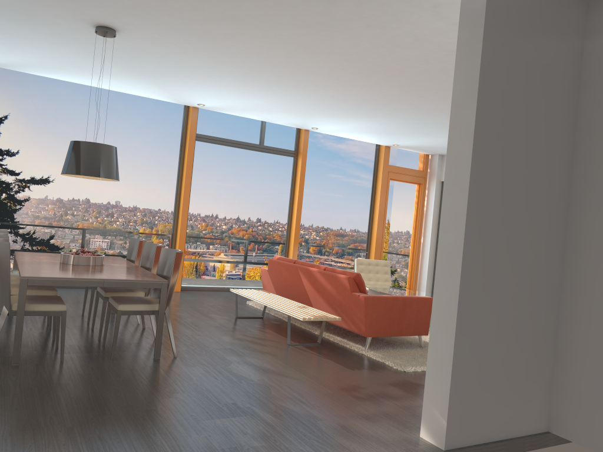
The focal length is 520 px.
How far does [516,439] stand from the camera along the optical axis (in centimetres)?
358

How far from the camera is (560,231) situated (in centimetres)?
377

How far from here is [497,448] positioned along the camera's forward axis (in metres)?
3.48

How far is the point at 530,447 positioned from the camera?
3.66 metres

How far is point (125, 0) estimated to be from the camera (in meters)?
4.61

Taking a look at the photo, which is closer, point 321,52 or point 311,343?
point 321,52

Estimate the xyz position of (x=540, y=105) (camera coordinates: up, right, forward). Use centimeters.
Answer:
(80, 165, 360)

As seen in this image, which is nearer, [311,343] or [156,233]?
[311,343]

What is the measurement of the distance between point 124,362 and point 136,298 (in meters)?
0.70

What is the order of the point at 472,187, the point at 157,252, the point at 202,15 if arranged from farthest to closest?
1. the point at 157,252
2. the point at 202,15
3. the point at 472,187

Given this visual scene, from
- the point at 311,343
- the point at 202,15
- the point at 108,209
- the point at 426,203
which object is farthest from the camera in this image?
the point at 426,203

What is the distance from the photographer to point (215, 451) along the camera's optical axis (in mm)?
2951

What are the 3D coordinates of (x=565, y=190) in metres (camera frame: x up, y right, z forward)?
(0.22, 1.91, 3.78)

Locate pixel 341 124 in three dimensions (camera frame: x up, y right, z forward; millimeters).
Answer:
(1698, 696, 9138)

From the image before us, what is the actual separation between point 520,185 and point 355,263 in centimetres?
582

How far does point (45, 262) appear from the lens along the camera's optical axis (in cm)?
516

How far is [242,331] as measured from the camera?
20.4 feet

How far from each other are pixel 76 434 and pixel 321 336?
3.29m

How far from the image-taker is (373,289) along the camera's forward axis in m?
7.90

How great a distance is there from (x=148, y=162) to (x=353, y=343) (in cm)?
481

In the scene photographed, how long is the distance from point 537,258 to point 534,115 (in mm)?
990

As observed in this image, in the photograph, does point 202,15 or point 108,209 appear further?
point 108,209

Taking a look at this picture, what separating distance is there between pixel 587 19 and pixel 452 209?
1.83 metres
